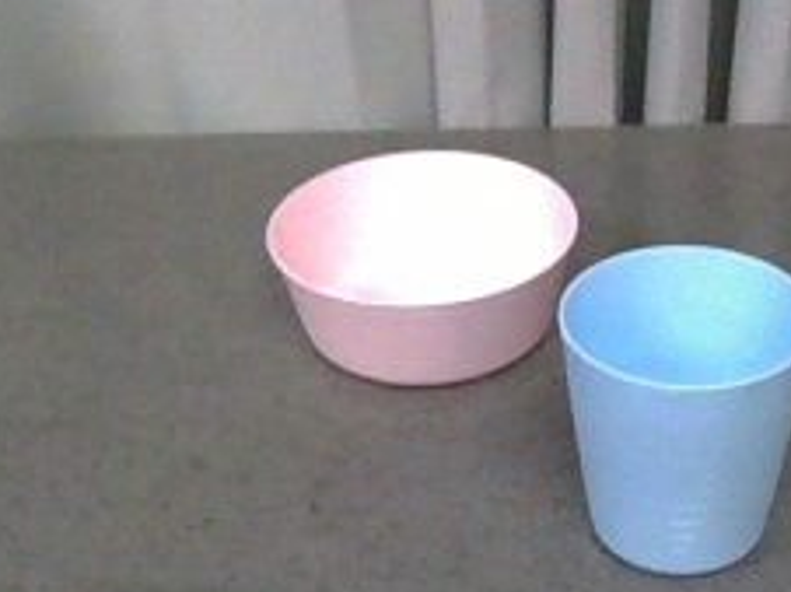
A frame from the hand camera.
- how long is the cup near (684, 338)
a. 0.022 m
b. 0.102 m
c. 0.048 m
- b
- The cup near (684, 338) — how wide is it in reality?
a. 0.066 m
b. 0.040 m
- a
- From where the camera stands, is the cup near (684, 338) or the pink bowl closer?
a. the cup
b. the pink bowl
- a
